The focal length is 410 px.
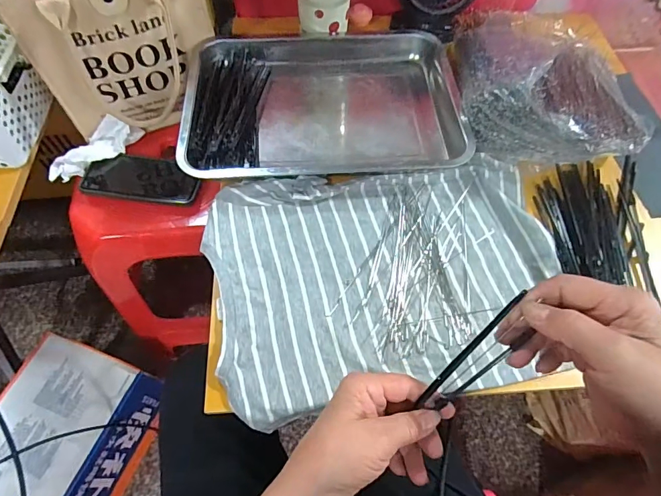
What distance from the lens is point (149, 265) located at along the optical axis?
1.030 meters

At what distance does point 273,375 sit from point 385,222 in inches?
8.22

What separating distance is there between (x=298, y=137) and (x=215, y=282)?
224 millimetres

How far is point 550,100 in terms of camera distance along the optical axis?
1.514 feet

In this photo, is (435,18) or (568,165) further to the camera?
(435,18)

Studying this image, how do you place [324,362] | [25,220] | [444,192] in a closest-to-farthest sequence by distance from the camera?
[324,362] → [444,192] → [25,220]

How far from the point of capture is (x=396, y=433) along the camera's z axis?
29.0cm

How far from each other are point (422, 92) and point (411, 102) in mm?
25

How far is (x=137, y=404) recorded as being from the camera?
2.467 feet

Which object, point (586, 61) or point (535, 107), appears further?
point (586, 61)

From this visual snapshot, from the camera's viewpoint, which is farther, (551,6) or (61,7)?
(551,6)

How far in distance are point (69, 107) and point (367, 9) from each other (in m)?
0.462

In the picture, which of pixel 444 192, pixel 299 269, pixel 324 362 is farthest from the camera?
pixel 444 192

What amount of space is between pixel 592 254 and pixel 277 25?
556mm

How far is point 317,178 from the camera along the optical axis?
492 millimetres

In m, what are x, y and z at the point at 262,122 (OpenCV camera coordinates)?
(-0.090, -0.167, 0.550)

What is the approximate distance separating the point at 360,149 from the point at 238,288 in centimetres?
23.8

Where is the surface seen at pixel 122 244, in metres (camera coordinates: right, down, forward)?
(-0.303, -0.005, 0.604)

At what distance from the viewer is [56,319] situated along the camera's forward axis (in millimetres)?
980

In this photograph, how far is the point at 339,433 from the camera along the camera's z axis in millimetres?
276

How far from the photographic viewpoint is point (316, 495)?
0.270 meters

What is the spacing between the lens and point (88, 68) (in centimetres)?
53.1

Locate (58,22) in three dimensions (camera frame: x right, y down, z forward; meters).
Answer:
(-0.307, -0.254, 0.467)
